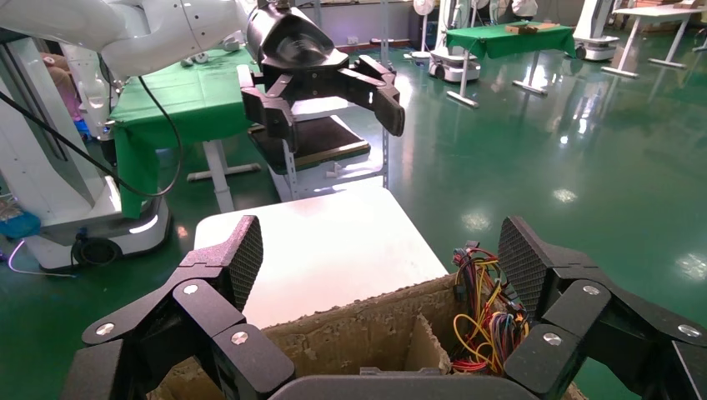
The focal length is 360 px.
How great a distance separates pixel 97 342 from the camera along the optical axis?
0.081 m

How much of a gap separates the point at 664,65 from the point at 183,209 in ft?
17.966

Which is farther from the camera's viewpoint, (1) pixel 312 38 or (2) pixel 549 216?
(2) pixel 549 216

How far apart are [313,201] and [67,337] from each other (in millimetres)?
1230

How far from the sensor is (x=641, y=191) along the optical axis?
2177mm

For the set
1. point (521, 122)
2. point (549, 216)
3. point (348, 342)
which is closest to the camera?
point (348, 342)

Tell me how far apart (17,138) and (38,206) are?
1.053 ft

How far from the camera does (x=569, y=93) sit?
11.921 ft

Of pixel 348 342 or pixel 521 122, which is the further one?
pixel 521 122

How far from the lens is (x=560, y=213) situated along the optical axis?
2019 millimetres

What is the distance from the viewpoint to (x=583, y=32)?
4462mm

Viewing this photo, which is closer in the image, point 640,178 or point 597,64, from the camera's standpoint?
point 640,178

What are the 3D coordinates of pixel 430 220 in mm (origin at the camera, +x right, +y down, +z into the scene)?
(413, 90, 2014)

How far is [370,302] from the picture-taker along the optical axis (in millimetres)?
425

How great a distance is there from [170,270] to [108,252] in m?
0.307

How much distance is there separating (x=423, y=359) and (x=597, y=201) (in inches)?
84.98

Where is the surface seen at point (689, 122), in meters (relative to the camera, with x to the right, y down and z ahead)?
(2.759, -0.672, 2.976)

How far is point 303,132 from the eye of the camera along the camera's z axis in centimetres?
196.5

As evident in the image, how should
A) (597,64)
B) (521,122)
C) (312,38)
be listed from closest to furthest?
(312,38) → (521,122) → (597,64)

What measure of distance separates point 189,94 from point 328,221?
0.799 meters

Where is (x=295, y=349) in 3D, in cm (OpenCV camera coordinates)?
(-6.8, 16.5, 41.0)

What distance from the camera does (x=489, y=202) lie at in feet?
7.005

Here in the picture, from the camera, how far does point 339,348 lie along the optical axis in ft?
1.435
